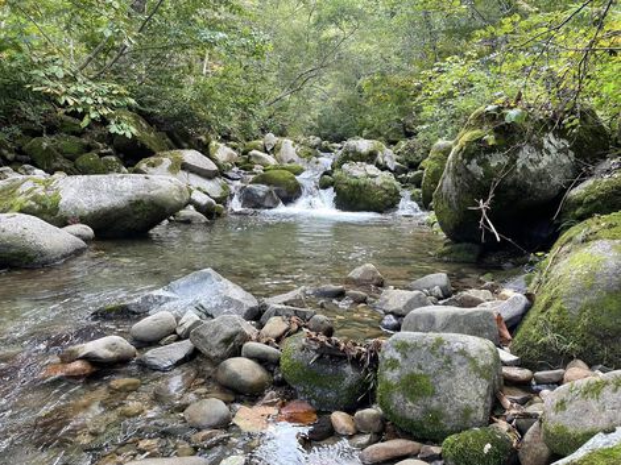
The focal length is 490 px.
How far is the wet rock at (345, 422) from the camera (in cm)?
310.4
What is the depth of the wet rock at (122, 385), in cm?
368.8
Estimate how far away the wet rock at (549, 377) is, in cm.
331.1
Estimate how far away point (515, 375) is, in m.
3.316
